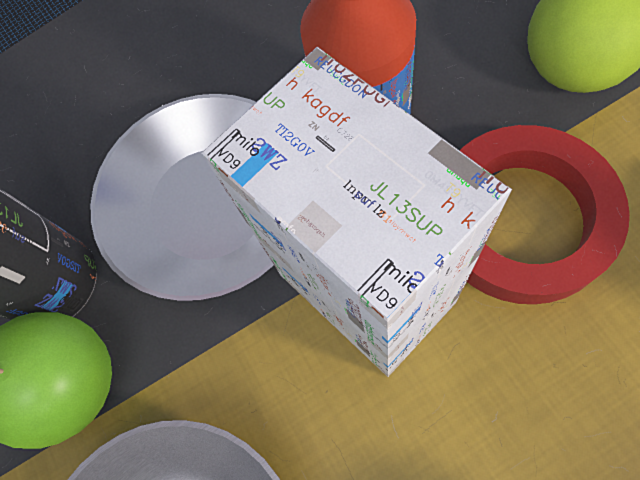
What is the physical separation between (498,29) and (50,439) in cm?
40.5

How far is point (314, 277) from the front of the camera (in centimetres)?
23.4

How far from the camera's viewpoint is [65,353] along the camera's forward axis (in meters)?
0.299

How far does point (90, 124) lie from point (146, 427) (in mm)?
244

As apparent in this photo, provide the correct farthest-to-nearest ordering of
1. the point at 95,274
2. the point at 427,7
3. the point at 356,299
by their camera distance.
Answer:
1. the point at 427,7
2. the point at 95,274
3. the point at 356,299

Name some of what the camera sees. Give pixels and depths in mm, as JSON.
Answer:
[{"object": "box", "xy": [358, 205], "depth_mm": 192}]

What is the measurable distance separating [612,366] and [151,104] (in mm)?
367

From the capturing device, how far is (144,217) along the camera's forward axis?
38.4 cm

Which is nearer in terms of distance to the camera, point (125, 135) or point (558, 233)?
point (558, 233)

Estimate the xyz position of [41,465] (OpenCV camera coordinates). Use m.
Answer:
(-0.173, 0.140, 0.339)

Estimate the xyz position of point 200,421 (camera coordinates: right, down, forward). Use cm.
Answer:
(-7.4, 11.2, 33.7)

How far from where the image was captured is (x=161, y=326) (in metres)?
0.361

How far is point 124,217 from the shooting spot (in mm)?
378

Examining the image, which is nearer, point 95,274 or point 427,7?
point 95,274

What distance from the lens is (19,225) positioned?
29.7 cm

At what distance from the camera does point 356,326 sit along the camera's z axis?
0.835 ft

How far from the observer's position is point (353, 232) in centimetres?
18.9

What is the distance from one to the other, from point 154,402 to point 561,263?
26.3 cm
